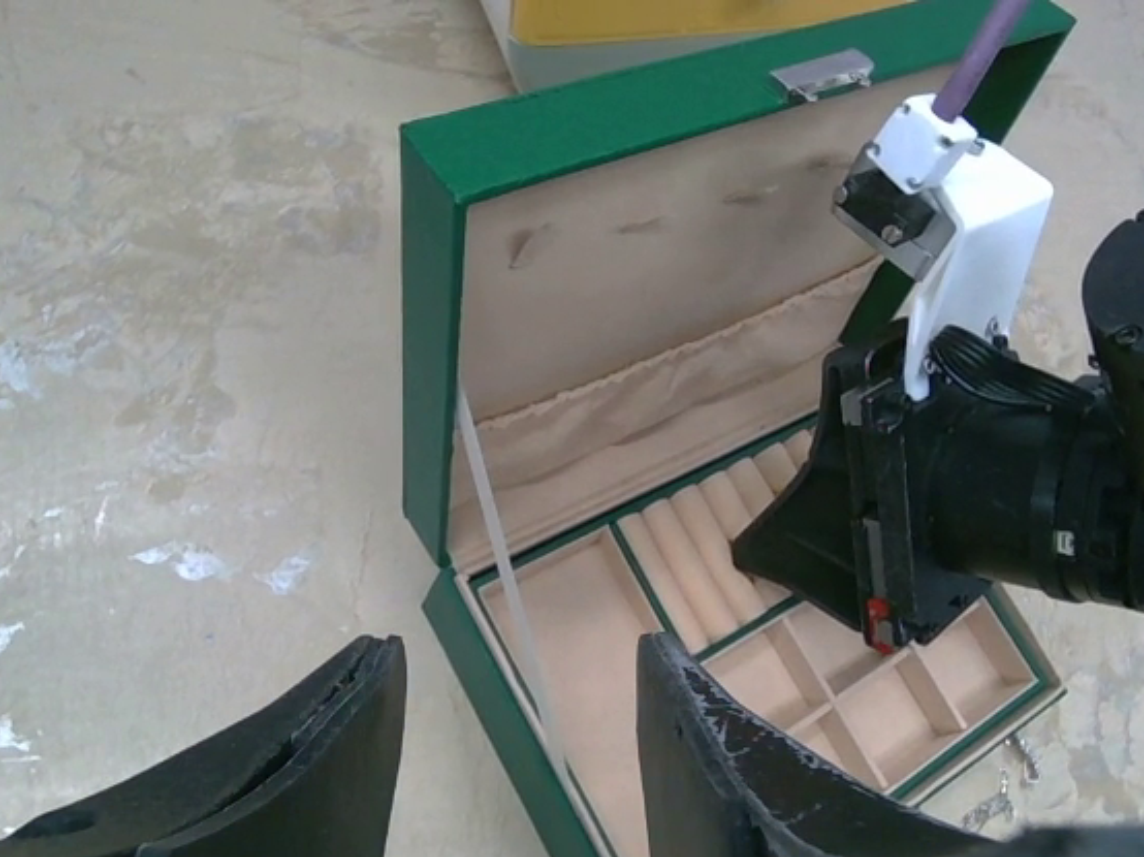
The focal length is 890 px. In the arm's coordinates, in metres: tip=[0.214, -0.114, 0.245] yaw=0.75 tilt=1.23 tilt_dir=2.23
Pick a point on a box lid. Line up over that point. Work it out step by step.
Box lid: at (620, 236)
Where the gripper would land: (395, 777)
Offset right in the image: about 0.042 m
Offset up in the image: about 0.142 m
Image right, in the arm's axes = (cos(yaw), sin(yaw)) = (cos(0.75), sin(0.75)) = (0.732, 0.682)
Image up, in the arm's axes = (-sin(yaw), cos(yaw)) = (-0.682, 0.732)
Move = offset right * image right + offset up * image up = 0.042 * (0.732, 0.682) + 0.142 * (-0.682, 0.732) = (-0.066, 0.133) m
Goal = tip + move = (0.214, -0.114) + (-0.066, 0.133) = (0.148, 0.019) m
Length of the move = sqrt((-0.066)^2 + 0.133^2) = 0.148 m
Lined up to begin with (within 0.02 m)? 0.148 >= 0.02, so no
